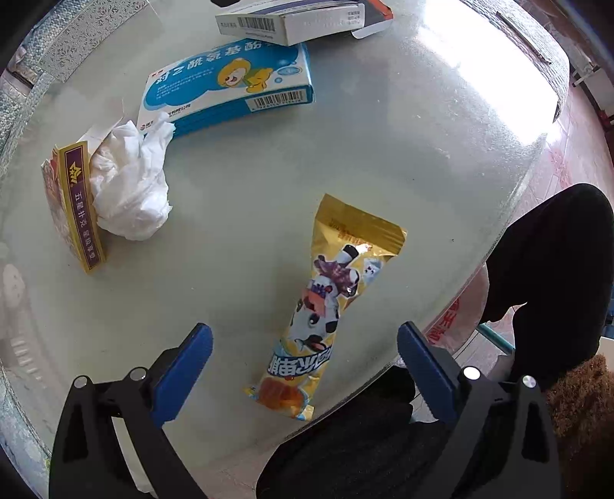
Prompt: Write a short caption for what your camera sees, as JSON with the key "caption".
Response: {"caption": "A gripper reaching over a table towards a yellow packet with a cartoon cow, with boxes and a crumpled tissue nearby"}

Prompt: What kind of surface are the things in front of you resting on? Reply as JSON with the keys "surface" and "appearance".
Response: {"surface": "tabletop", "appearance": "pale grey-green and shiny, with a curved edge"}

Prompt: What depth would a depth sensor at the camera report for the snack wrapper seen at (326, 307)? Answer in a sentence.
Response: The camera is separated from the snack wrapper seen at (326, 307) by 9 cm.

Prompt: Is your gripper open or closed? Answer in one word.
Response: Open

